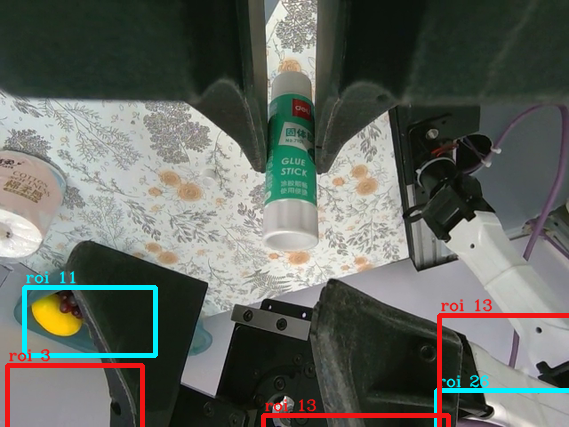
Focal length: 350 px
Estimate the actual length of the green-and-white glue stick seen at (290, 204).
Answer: Approx. 69 millimeters
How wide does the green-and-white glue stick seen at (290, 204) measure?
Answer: Approx. 17 millimeters
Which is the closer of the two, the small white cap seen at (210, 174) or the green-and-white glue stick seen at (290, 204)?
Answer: The green-and-white glue stick
